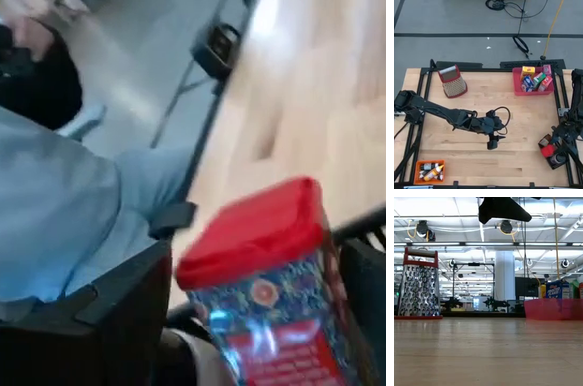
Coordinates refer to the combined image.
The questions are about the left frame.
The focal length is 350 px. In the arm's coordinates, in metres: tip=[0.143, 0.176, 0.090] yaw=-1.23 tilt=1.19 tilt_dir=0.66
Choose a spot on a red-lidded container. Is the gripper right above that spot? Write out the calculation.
Red-lidded container: pixel (268, 267)
Where the gripper would land: (255, 253)
Error right in the picture ~ 0.008 m
Error up in the picture ~ -0.010 m
Picture right, in the arm's axes = (cos(yaw), sin(yaw)) = (cos(-1.23), sin(-1.23)) = (0.334, -0.942)
Picture up, in the arm's axes = (-sin(yaw), cos(yaw)) = (0.942, 0.334)
Move = error right * picture right + error up * picture up = 0.008 * (0.334, -0.942) + (-0.010) * (0.942, 0.334) = (-0.007, -0.011) m
Target = tip + move = (0.143, 0.176) + (-0.007, -0.011) = (0.136, 0.165) m
Length of the move = sqrt((-0.007)**2 + (-0.011)**2) = 0.013 m
Lined up (within 0.02 m)? 0.013 < 0.02, so yes
